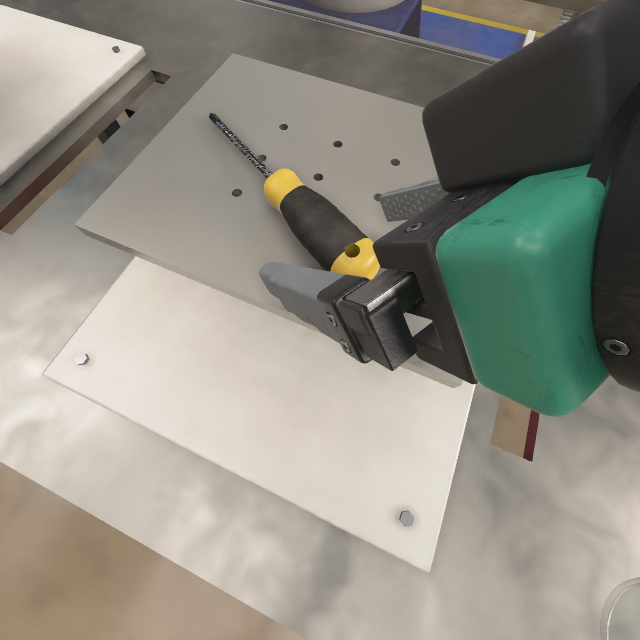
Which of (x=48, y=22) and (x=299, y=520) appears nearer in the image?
(x=299, y=520)

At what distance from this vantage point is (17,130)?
0.431m

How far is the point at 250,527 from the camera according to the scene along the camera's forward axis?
266 mm

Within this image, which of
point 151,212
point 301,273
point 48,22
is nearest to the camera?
point 301,273

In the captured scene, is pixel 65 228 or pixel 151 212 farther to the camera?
pixel 65 228

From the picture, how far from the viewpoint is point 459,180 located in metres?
0.073

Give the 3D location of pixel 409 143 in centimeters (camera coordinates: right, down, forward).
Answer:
(7.4, -14.7, 25.3)

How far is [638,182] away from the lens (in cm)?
4.0

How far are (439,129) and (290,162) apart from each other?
0.199 meters

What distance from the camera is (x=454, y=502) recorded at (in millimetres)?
275

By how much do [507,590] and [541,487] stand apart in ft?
0.293

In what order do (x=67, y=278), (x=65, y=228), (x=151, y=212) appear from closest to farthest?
(x=151, y=212) < (x=67, y=278) < (x=65, y=228)

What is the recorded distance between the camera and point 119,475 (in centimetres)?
28.1

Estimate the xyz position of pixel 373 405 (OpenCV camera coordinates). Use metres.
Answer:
(0.051, 0.082, 0.293)

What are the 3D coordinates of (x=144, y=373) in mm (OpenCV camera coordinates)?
(-174, 53, 303)

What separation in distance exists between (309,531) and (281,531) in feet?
0.080

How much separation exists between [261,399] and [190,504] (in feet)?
0.356

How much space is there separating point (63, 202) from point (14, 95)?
0.229m

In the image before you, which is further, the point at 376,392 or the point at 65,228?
the point at 65,228

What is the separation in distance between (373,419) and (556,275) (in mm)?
264

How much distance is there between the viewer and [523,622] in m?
0.244

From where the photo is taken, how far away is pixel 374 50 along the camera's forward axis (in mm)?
534

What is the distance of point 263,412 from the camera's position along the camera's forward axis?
0.289 m
